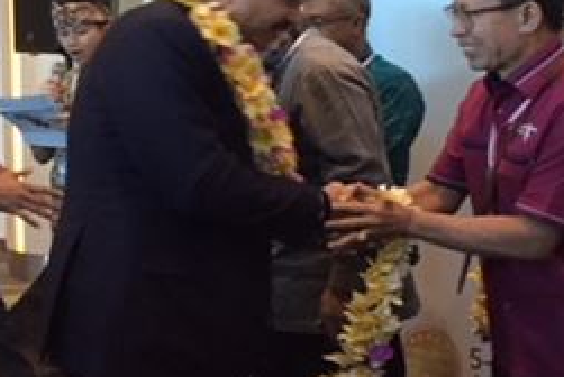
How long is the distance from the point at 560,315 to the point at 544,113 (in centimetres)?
41

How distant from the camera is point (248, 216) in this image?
6.74ft

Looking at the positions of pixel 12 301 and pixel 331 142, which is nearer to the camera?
pixel 331 142

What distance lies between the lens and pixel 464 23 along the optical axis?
230cm

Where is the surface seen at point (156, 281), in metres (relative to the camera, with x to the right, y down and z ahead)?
(-0.23, 0.17, 2.08)

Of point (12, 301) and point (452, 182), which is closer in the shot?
point (452, 182)

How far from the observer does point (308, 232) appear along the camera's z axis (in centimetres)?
218

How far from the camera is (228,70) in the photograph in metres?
2.10

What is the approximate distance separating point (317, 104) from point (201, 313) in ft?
2.65

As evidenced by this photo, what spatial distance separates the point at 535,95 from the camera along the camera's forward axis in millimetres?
2255

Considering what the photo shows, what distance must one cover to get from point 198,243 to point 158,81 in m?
0.31

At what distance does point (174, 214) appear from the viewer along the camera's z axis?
208 cm

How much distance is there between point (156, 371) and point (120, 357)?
0.23ft

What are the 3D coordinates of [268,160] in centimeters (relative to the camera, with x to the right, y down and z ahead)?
(-3, -6, 223)

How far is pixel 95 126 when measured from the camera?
210 cm

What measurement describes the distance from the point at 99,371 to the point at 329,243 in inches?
20.2

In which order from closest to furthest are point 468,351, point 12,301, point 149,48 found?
point 149,48 < point 468,351 < point 12,301

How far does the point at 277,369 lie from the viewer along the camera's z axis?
305cm

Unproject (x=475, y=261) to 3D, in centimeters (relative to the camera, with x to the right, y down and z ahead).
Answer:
(60, 23, 352)

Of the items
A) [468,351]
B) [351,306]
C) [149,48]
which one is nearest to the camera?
[149,48]

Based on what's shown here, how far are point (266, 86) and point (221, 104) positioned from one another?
123 mm

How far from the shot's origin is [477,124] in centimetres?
249

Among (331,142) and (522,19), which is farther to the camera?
(331,142)
